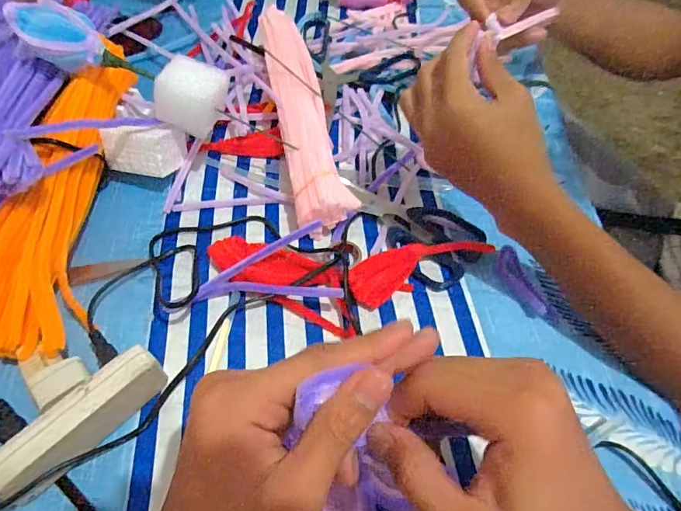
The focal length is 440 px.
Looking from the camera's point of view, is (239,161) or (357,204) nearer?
(357,204)

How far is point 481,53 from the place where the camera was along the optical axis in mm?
342

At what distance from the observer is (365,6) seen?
623 millimetres

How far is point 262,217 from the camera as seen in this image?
16.34 inches

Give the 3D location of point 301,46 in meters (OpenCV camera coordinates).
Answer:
(-0.044, -0.232, 0.498)

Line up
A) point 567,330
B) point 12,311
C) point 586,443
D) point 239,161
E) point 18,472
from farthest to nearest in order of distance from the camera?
point 239,161 > point 567,330 > point 12,311 > point 18,472 > point 586,443

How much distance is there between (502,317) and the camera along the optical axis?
0.367 m

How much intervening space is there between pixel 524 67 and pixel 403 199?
0.269 meters

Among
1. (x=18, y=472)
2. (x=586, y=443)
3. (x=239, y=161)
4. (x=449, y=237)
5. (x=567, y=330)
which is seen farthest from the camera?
(x=239, y=161)

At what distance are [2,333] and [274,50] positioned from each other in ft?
1.230

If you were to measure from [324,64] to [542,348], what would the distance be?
391 mm

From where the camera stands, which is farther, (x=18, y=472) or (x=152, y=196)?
(x=152, y=196)

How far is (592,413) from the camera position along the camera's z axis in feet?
1.059

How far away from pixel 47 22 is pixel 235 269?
260 millimetres

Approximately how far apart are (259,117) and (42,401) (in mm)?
336

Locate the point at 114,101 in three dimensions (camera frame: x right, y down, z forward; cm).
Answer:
(-21.9, -14.9, 41.9)

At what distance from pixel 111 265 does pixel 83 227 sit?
48mm

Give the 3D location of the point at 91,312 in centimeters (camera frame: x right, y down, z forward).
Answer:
(-19.5, 4.5, 33.4)

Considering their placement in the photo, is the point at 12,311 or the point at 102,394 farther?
the point at 12,311

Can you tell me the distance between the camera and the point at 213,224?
0.409 meters

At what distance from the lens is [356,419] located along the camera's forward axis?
17.4cm

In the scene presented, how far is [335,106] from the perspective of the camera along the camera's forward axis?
0.504 metres

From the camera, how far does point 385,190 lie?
1.438 ft
